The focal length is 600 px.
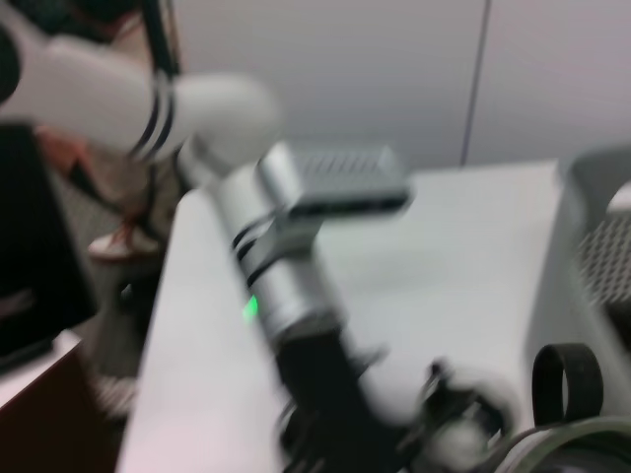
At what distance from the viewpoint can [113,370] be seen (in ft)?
4.918

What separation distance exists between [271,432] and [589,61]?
62.7 centimetres

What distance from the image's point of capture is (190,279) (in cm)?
64.8

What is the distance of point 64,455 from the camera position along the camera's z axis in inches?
36.90

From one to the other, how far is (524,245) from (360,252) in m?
0.178

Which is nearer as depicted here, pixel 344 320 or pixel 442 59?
pixel 344 320

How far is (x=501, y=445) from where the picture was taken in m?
0.436

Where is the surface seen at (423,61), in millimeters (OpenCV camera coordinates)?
(135, -238, 800)

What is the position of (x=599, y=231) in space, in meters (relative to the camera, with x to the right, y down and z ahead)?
(0.233, -0.007, 0.505)

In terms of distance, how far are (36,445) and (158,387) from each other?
0.439m

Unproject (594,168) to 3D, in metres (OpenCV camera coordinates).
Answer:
(0.205, -0.054, 0.454)

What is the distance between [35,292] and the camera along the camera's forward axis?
2.235 ft

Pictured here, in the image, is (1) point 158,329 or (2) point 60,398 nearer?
(1) point 158,329

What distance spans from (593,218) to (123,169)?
1.134 m

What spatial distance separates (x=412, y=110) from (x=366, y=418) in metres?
0.574

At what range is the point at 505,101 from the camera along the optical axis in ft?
2.746

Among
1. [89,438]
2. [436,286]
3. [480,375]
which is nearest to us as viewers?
[480,375]

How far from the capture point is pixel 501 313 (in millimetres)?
586

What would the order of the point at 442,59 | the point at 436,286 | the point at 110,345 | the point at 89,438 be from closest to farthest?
the point at 436,286 → the point at 442,59 → the point at 89,438 → the point at 110,345

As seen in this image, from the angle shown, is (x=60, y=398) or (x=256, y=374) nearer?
(x=256, y=374)

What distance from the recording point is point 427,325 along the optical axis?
581mm

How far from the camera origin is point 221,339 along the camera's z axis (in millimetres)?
583

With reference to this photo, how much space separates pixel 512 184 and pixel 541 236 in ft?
0.316
